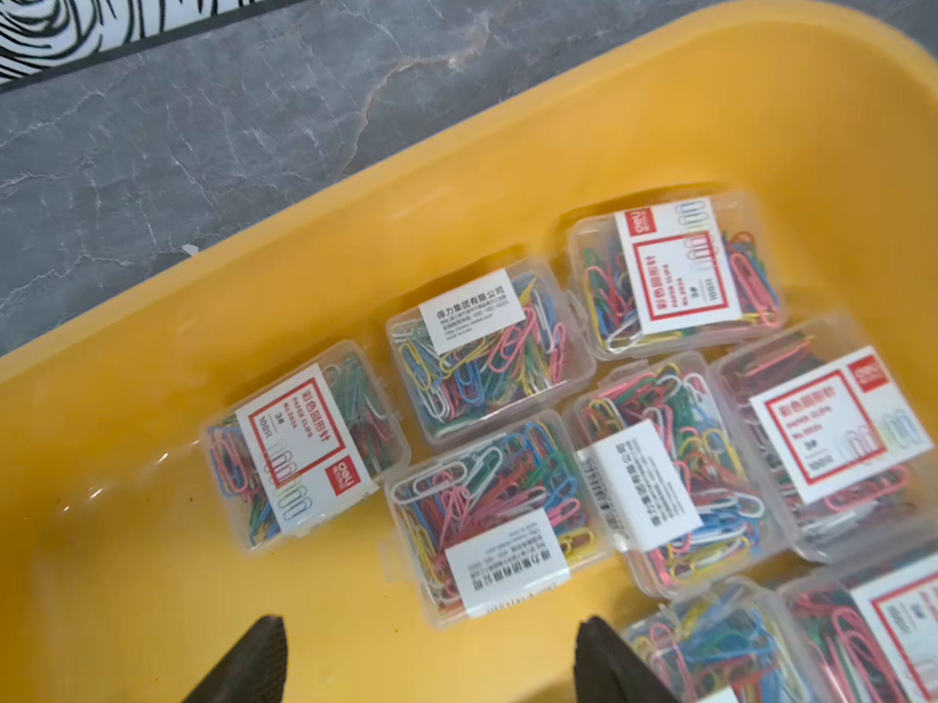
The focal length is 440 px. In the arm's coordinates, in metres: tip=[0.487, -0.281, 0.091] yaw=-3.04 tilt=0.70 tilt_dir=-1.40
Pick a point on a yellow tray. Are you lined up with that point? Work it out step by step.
Yellow tray: at (33, 586)
Spot straight below the gripper: (443, 582)
Error right in the image ≈ -0.156 m
Error up in the image ≈ -0.004 m
Image right, in the arm's axes = (cos(yaw), sin(yaw)) = (cos(-3.04), sin(-3.04)) = (-0.995, -0.101)
Image up, in the arm's axes = (-sin(yaw), cos(yaw)) = (0.101, -0.995)
Move = error right * image right + error up * image up = -0.156 * (-0.995, -0.101) + (-0.004) * (0.101, -0.995) = (0.155, 0.020) m
New position = tip + move = (0.487, -0.281) + (0.155, 0.020) = (0.642, -0.261) m
Distance to move = sqrt(0.155^2 + 0.020^2) = 0.156 m
Lined up (within 0.02 m)? 0.156 >= 0.02, so no
